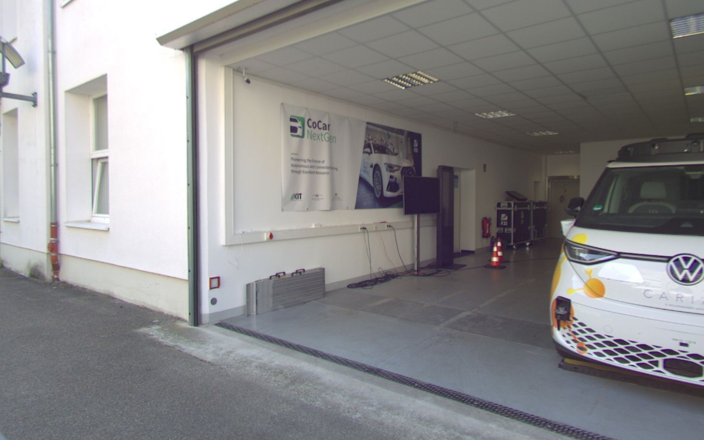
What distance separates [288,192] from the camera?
20.2ft

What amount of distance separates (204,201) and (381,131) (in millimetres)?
3817

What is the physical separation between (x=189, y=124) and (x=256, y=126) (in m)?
0.88

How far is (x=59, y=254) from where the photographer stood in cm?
781

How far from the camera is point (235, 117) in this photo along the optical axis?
540 centimetres

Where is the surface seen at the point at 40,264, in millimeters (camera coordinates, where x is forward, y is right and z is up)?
(8035, -5796, -810)

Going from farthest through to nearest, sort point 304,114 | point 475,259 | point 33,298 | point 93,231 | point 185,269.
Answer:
point 475,259, point 93,231, point 33,298, point 304,114, point 185,269

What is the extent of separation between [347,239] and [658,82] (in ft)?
16.0

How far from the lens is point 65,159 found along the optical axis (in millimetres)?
7514

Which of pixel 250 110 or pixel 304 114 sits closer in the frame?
pixel 250 110

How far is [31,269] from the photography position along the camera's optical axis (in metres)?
8.36

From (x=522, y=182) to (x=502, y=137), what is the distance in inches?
143

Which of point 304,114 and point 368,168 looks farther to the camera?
point 368,168

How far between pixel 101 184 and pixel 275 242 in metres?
4.27

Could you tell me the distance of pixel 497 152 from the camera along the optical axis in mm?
12588

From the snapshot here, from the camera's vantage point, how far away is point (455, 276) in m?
8.64

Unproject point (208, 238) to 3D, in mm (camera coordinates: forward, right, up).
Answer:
(5188, -1702, -212)

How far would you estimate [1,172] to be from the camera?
950 centimetres

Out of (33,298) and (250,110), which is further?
(33,298)

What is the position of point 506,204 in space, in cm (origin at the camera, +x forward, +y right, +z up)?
(1315, 450, 46)

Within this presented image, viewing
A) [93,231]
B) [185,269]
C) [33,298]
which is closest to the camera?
[185,269]

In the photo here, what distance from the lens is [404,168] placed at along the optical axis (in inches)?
341

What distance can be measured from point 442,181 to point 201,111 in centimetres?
601
